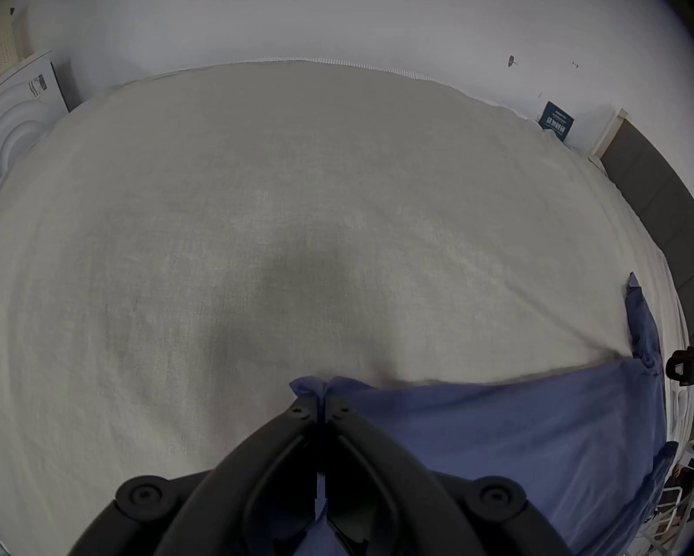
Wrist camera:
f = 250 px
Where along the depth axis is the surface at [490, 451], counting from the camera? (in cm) ~12.7 centimeters
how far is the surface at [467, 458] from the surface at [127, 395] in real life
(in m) ~0.214 meters
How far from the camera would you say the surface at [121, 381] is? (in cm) ~9.1 centimeters
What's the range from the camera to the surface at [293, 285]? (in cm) ~14.0 centimeters
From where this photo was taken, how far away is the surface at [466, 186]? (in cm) ~23.0 centimeters
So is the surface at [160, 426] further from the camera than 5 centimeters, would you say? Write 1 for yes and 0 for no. 1
